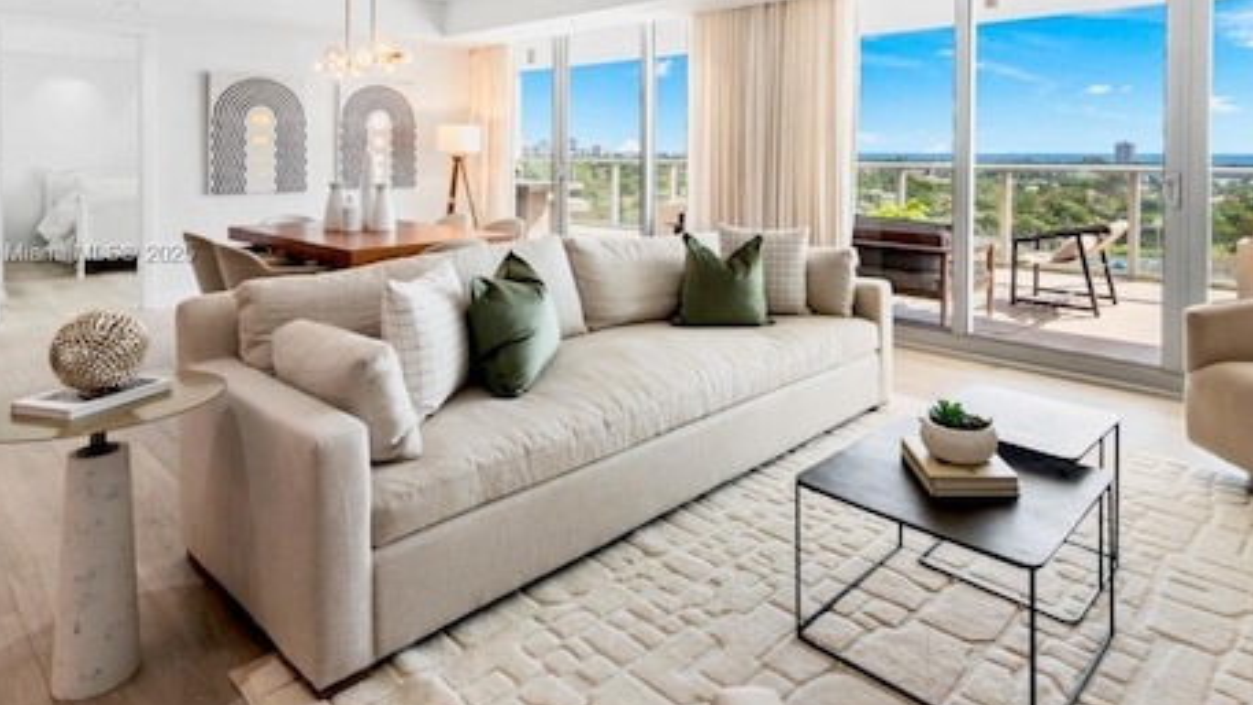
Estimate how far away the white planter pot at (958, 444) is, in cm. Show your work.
Edges: (920, 437), (997, 447)
Actual span ≈ 18.7 cm
Span in the image = √((997 − 920)² + (447 − 437)²) = 78 px
Focal length ≈ 830 px
Depth = focal length × actual span ÷ span in the image = 830 × 18.7 ÷ 78 = 199.0 cm
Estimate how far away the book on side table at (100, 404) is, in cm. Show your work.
Edges: (9, 413), (171, 390)
Actual span ≈ 36.3 cm
Span in the image = √((171 − 9)² + (413 − 390)²) = 164 px
Depth = focal length × actual span ÷ span in the image = 830 × 36.3 ÷ 164 = 183.7 cm
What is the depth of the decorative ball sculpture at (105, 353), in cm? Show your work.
Edges: (47, 353), (148, 353)
Actual span ≈ 22.8 cm
Span in the image = 148 − 47 = 101 px
Depth = focal length × actual span ÷ span in the image = 830 × 22.8 ÷ 101 = 187.4 cm
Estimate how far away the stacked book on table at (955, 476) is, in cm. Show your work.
Edges: (903, 461), (1019, 486)
Actual span ≈ 27.8 cm
Span in the image = √((1019 − 903)² + (486 − 461)²) = 119 px
Depth = focal length × actual span ÷ span in the image = 830 × 27.8 ÷ 119 = 193.9 cm
